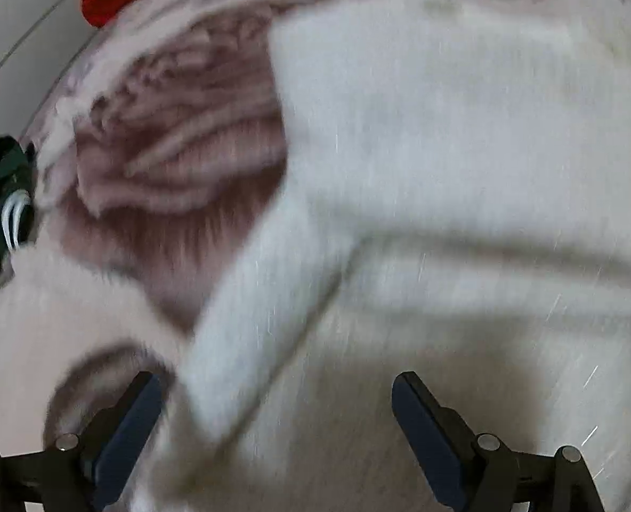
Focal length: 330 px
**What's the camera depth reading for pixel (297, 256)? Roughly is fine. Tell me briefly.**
Pixel (297, 256) has a depth from the camera of 14 centimeters.

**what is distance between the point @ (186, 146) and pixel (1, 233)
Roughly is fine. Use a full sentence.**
The distance separating the point @ (186, 146) and pixel (1, 233) is roughly 30 centimeters.

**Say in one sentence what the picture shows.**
A gripper with two dark fingers is held over a rumpled white cloth lying beside soft pinkish-brown and cream fabric.

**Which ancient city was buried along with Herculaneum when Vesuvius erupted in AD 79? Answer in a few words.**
Pompeii

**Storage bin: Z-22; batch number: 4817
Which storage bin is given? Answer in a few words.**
Z-22

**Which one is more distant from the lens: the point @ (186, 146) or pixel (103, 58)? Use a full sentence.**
For the point @ (186, 146) versus pixel (103, 58), the deeper object is pixel (103, 58).

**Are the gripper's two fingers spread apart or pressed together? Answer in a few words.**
Spread apart

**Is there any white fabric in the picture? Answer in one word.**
Yes

